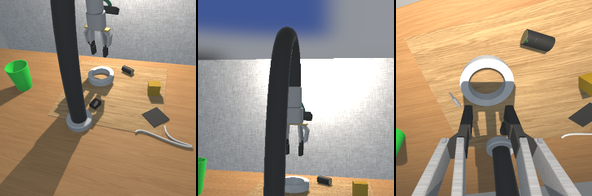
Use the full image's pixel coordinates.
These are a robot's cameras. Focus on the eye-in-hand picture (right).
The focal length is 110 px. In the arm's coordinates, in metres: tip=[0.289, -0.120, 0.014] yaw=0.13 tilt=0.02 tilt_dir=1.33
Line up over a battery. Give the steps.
Battery: at (537, 40)
Going straight down, the gripper lands at: (485, 76)
Gap right in the picture: about 0.085 m
Gap up in the picture: about 0.078 m
Picture right, in the arm's axes = (cos(yaw), sin(yaw)) = (cos(0.13), sin(0.13)) = (0.992, 0.130)
Picture up, in the arm's axes = (-sin(yaw), cos(yaw)) = (-0.130, 0.992)
Move = gap right * picture right + gap up * picture up = 0.085 * (0.992, 0.130) + 0.078 * (-0.130, 0.992) = (0.074, 0.088) m
Goal = tip + move = (0.289, -0.120) + (0.074, 0.088) = (0.363, -0.032) m
Distance to move = sqrt(0.074^2 + 0.088^2) = 0.115 m
Lined up to begin with (within 0.02 m)? 0.115 >= 0.02, so no
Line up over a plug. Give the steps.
Plug: at (455, 100)
Going straight down, the gripper lands at: (485, 76)
Gap right in the picture: about -0.071 m
Gap up in the picture: about -0.061 m
Picture right, in the arm's axes = (cos(yaw), sin(yaw)) = (cos(0.13), sin(0.13)) = (0.992, 0.130)
Picture up, in the arm's axes = (-sin(yaw), cos(yaw)) = (-0.130, 0.992)
Move = gap right * picture right + gap up * picture up = -0.071 * (0.992, 0.130) + (-0.061) * (-0.130, 0.992) = (-0.063, -0.070) m
Goal = tip + move = (0.289, -0.120) + (-0.063, -0.070) = (0.226, -0.190) m
Distance to move = sqrt((-0.063)^2 + (-0.070)^2) = 0.094 m
Lined up to begin with (within 0.02 m)? 0.094 >= 0.02, so no
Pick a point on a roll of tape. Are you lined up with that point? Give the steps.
Roll of tape: at (490, 96)
Going straight down, the gripper lands at: (485, 76)
Gap right in the picture: about 0.012 m
Gap up in the picture: about -0.045 m
Picture right, in the arm's axes = (cos(yaw), sin(yaw)) = (cos(0.13), sin(0.13)) = (0.992, 0.130)
Picture up, in the arm's axes = (-sin(yaw), cos(yaw)) = (-0.130, 0.992)
Move = gap right * picture right + gap up * picture up = 0.012 * (0.992, 0.130) + (-0.045) * (-0.130, 0.992) = (0.018, -0.043) m
Goal = tip + move = (0.289, -0.120) + (0.018, -0.043) = (0.307, -0.163) m
Distance to move = sqrt(0.018^2 + (-0.043)^2) = 0.047 m
Lined up (within 0.02 m)? 0.047 >= 0.02, so no
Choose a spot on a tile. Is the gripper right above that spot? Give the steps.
Tile: at (586, 115)
Going straight down, the gripper lands at: (485, 76)
Gap right in the picture: about 0.275 m
Gap up in the picture: about -0.115 m
Picture right, in the arm's axes = (cos(yaw), sin(yaw)) = (cos(0.13), sin(0.13)) = (0.992, 0.130)
Picture up, in the arm's axes = (-sin(yaw), cos(yaw)) = (-0.130, 0.992)
Move = gap right * picture right + gap up * picture up = 0.275 * (0.992, 0.130) + (-0.115) * (-0.130, 0.992) = (0.288, -0.078) m
Goal = tip + move = (0.289, -0.120) + (0.288, -0.078) = (0.577, -0.198) m
Distance to move = sqrt(0.288^2 + (-0.078)^2) = 0.298 m
Lined up (within 0.02 m)? 0.298 >= 0.02, so no
